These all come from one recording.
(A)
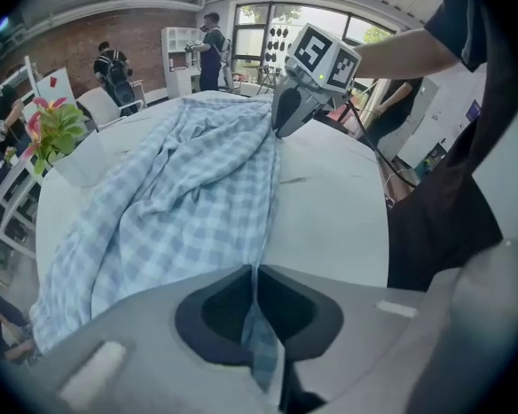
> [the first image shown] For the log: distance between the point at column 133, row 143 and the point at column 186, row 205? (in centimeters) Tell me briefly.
I'd say 22.4 cm.
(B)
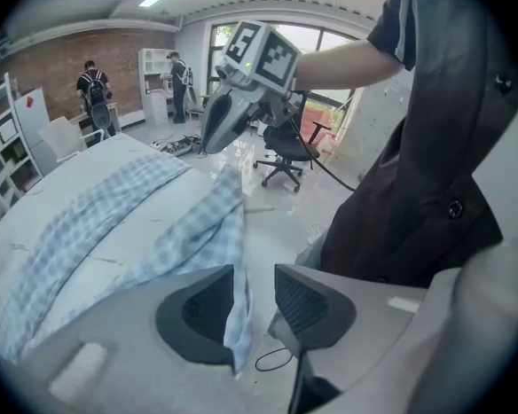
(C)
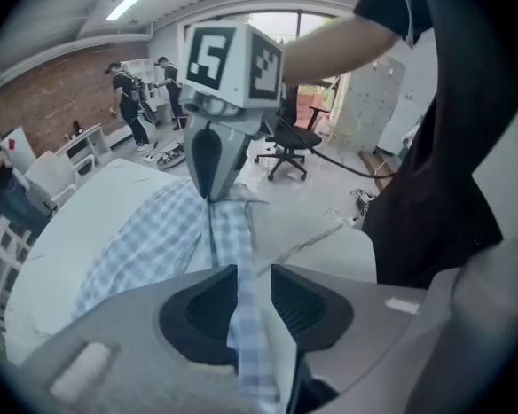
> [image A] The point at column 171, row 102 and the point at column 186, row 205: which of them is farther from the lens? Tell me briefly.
The point at column 171, row 102, by depth.
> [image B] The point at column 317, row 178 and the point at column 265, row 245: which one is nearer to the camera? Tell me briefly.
The nearer one is the point at column 265, row 245.
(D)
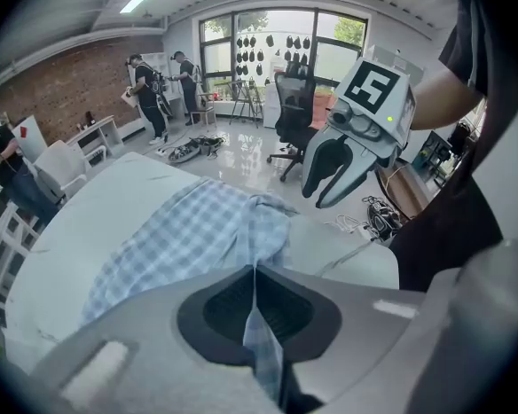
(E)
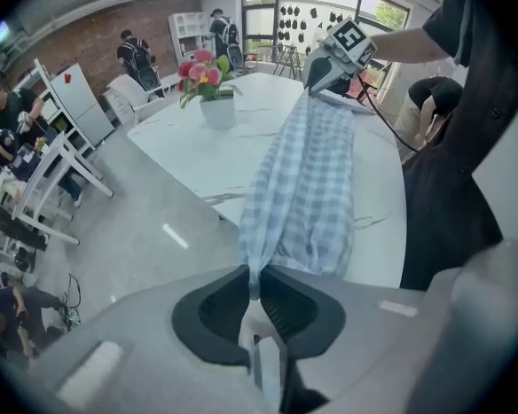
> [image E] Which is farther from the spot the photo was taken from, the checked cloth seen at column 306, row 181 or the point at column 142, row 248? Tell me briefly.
the point at column 142, row 248
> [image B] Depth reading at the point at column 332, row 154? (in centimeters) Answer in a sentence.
The camera is 218.3 cm from the point at column 332, row 154.
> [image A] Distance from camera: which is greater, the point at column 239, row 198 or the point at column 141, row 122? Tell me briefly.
Farther: the point at column 141, row 122
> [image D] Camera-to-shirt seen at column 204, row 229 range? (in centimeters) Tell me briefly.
Approximately 16.5 cm.
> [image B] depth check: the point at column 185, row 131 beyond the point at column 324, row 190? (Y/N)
Y.
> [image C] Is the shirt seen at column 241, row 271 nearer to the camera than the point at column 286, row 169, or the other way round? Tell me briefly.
Looks like the shirt seen at column 241, row 271.
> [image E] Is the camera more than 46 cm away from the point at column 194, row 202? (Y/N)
Y.
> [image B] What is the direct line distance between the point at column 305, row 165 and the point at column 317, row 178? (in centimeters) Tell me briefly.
About 34.9 cm.
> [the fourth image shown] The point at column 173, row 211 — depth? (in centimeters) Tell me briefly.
The point at column 173, row 211 sits about 17.1 cm away.
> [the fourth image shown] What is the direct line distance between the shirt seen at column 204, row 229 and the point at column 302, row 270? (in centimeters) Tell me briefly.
The distance is about 13.1 cm.
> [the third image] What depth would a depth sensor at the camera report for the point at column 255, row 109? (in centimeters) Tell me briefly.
It's 10.8 cm away.
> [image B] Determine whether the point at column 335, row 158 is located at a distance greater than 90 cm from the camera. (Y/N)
Y.
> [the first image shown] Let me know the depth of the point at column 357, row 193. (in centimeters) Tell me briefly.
Around 19.0 cm.
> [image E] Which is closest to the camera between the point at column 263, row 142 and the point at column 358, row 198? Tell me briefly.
That's the point at column 358, row 198.
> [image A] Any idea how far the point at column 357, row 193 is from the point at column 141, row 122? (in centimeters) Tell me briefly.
Best guess: 51.3 cm.
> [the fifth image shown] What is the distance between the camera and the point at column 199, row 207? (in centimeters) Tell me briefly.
The point at column 199, row 207 sits about 98.5 cm away.
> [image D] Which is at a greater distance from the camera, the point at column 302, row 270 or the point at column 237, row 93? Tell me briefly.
The point at column 237, row 93, it's more distant.
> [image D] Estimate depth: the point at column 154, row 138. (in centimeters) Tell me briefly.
Estimated at 203.2 cm.
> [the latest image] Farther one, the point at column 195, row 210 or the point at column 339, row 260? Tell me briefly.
The point at column 195, row 210 sits farther back.
